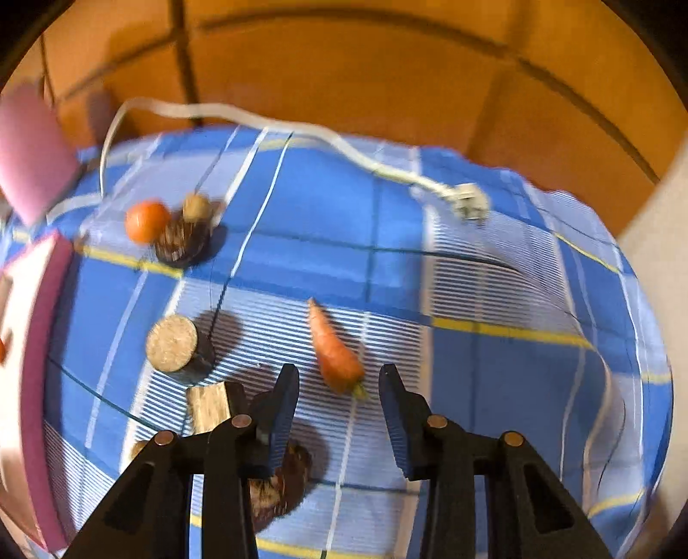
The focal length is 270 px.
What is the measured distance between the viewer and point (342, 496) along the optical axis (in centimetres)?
11.2

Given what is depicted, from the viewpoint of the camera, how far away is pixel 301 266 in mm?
178

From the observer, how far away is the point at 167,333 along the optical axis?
0.408ft

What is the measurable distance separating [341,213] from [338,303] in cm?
7.3

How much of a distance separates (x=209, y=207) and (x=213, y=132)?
16.4cm

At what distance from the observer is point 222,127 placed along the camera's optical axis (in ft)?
0.858

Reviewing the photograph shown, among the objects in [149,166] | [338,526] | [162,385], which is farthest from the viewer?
[149,166]

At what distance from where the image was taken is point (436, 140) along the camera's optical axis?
0.885ft

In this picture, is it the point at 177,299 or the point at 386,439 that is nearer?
the point at 386,439

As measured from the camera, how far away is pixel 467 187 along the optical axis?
0.200 meters

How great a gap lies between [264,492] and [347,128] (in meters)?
0.354

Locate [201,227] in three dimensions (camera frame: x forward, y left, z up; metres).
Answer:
(0.169, 0.099, 0.053)

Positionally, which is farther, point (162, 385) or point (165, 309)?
point (165, 309)

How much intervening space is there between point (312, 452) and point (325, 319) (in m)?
0.077

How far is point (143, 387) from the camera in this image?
0.129 m

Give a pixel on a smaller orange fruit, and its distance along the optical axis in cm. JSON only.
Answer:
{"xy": [145, 221], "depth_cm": 15.7}

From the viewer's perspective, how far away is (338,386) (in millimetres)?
133

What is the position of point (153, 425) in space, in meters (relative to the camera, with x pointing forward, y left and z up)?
(0.118, 0.112, -0.076)
